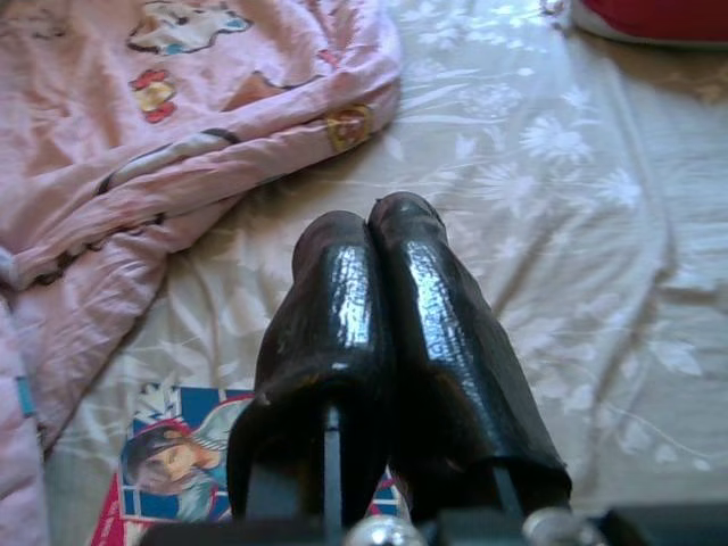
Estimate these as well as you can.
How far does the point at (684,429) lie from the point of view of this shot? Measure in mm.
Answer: ~353 mm.
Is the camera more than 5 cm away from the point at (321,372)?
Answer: Yes.
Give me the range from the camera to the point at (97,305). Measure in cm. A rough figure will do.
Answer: ~39 cm.
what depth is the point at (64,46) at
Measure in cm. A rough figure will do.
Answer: ~70 cm.
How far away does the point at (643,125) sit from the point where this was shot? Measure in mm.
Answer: ~584 mm.
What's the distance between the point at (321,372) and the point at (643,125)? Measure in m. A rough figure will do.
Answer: ~0.66 m.
